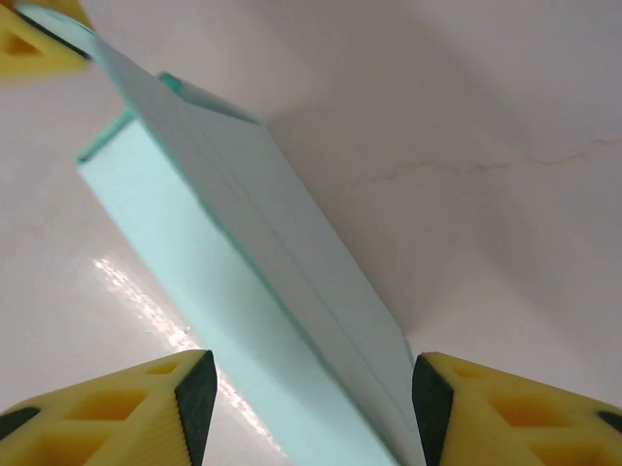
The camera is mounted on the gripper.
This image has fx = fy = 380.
Of the spot at column 180, row 362 and the spot at column 441, row 300, the one sitting further away is the spot at column 441, row 300.
Comparing the spot at column 236, row 290 and the spot at column 60, row 394, the more distant object is the spot at column 236, row 290.
The camera is separated from the spot at column 197, row 44 by 225mm.
